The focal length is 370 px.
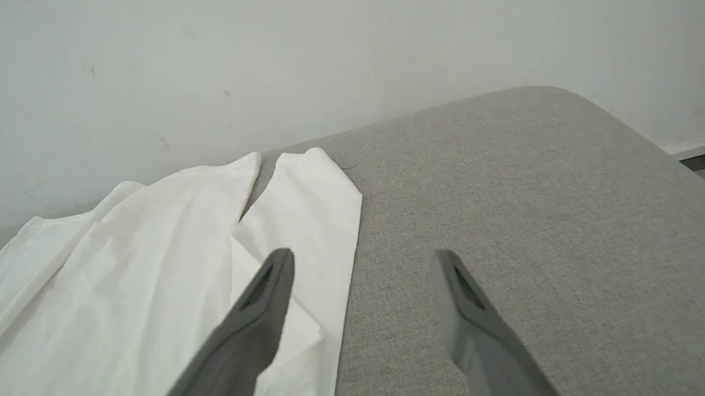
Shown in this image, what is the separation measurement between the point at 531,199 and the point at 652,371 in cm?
14.6

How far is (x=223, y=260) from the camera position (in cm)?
30.6

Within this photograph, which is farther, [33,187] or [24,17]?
[33,187]

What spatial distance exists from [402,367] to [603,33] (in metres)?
0.605

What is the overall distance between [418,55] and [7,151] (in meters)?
0.646

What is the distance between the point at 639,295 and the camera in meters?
0.219

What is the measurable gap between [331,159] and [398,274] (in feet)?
0.542

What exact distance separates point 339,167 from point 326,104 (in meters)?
0.233

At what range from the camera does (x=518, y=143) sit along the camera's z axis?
366mm

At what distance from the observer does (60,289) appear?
33.1cm

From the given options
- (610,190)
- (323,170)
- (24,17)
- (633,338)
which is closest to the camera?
(633,338)

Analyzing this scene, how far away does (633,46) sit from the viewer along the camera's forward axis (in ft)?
1.872

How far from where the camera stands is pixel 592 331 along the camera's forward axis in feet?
0.684

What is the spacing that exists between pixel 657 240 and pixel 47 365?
1.493 feet

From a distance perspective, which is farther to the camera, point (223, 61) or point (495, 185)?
point (223, 61)

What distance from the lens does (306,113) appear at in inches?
23.02

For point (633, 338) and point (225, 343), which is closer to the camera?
point (225, 343)

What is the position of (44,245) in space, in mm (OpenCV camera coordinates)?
(-342, 53, 408)

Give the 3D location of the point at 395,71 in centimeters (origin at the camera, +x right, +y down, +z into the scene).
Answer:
(6.4, -18.9, 55.8)

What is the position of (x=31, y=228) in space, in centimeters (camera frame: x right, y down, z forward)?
(-39.2, 3.7, 44.7)

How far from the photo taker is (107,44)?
491 mm

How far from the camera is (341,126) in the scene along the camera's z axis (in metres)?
0.604

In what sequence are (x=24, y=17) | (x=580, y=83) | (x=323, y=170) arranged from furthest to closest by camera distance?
(x=580, y=83), (x=24, y=17), (x=323, y=170)
